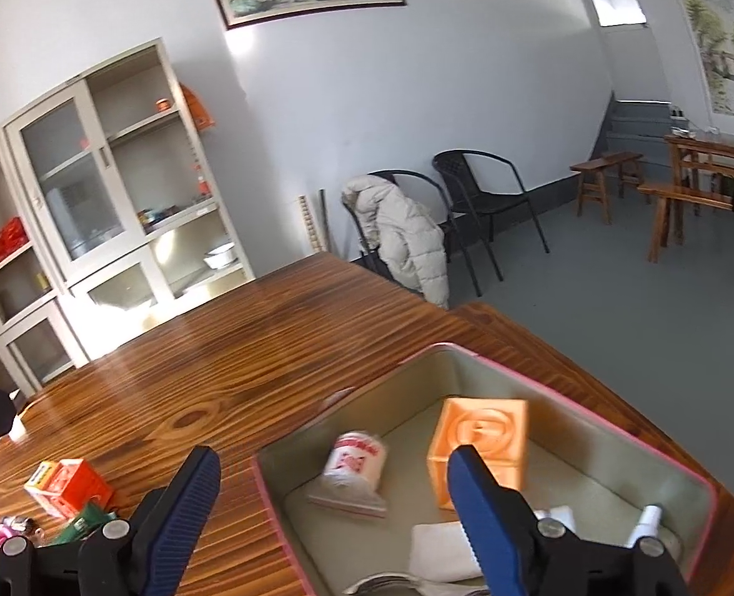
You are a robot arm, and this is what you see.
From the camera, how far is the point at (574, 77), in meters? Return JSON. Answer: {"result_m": 2.93}
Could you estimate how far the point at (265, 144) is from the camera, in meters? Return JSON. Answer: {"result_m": 1.96}
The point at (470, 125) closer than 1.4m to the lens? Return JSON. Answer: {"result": false}
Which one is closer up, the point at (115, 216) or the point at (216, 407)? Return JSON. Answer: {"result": "point at (216, 407)"}
